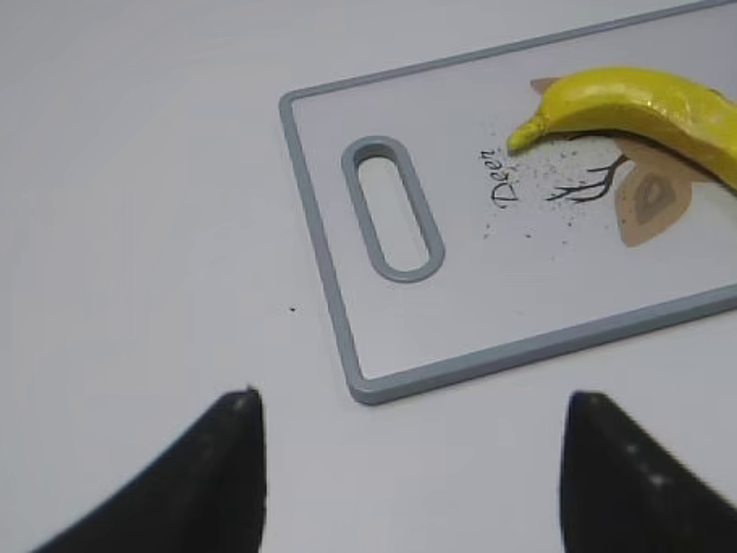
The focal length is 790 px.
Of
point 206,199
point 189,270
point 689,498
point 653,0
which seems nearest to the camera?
point 689,498

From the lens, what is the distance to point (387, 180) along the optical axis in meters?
0.459

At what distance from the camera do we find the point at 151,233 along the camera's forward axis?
45.0 cm

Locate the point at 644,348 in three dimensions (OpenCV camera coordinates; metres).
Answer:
(0.134, 0.035, 0.384)

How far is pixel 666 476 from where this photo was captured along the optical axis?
9.2cm

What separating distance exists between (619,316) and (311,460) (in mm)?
163

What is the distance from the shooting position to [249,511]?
0.365 feet

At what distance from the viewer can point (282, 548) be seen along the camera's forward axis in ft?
1.126

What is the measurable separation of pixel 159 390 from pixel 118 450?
0.107 ft

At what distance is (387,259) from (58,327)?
17.2cm

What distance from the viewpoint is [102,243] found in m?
0.448

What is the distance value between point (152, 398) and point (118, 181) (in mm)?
150

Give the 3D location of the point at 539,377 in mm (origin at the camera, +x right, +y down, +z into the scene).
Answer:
(82, 48, 380)

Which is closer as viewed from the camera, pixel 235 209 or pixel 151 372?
pixel 151 372

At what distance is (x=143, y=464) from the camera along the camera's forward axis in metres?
0.370

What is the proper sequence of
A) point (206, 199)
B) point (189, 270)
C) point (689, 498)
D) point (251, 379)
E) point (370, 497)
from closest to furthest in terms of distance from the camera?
point (689, 498), point (370, 497), point (251, 379), point (189, 270), point (206, 199)

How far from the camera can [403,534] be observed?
0.342m

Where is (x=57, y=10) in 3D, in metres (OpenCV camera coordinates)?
(-0.225, -0.193, 0.580)

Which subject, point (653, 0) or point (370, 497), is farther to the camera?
point (653, 0)

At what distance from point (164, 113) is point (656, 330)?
1.063ft

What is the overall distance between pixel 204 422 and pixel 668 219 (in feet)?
1.198

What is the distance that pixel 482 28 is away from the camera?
0.534 meters

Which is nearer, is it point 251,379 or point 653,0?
point 251,379
